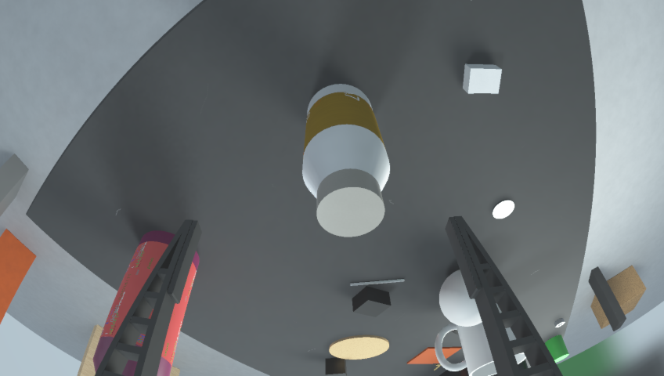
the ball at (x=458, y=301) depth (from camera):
293mm
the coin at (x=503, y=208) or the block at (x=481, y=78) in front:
the block
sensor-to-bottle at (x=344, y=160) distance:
141mm
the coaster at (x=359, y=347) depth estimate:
455mm
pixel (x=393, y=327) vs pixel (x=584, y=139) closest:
pixel (x=584, y=139)
